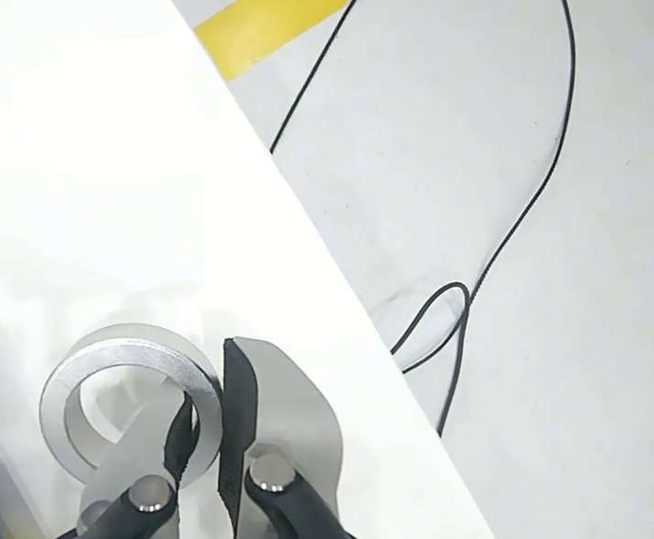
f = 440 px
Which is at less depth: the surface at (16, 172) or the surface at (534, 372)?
surface at (16, 172)
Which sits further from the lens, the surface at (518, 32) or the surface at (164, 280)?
surface at (518, 32)
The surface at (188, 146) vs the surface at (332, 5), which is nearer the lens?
surface at (188, 146)
